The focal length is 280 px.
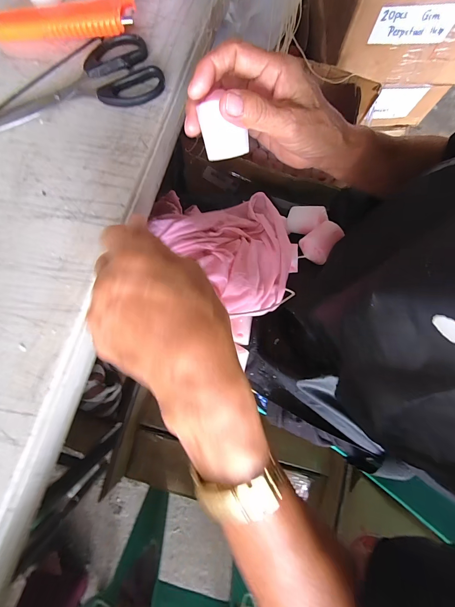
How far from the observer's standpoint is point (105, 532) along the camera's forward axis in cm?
89.2

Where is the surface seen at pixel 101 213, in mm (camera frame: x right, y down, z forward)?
(-107, -79, 225)

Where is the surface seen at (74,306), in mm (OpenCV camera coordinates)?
(-120, -1, 217)

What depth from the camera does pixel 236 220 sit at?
1.164ft

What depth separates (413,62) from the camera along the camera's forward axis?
552 millimetres

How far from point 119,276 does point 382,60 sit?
2.535 feet

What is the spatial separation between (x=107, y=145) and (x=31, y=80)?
4.10 inches

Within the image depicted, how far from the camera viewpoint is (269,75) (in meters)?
0.18

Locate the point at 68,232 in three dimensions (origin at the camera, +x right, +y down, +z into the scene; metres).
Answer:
(-0.132, -0.062, 0.222)

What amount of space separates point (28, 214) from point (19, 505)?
0.21 meters

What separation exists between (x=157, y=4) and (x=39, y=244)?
0.28 meters

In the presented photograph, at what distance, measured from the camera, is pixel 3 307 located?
0.21 m

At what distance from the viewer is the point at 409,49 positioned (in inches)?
20.66

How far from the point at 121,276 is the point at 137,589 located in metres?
0.56

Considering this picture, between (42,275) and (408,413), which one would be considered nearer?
(408,413)

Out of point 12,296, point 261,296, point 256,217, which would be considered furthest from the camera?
point 256,217

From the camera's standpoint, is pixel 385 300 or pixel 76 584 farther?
pixel 76 584

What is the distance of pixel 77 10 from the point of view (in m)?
0.22

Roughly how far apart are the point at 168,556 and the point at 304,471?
534 millimetres

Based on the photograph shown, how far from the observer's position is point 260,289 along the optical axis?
319mm

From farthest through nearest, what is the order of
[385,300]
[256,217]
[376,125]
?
[376,125] > [256,217] > [385,300]

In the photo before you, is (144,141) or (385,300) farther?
(144,141)

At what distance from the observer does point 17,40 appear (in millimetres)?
231
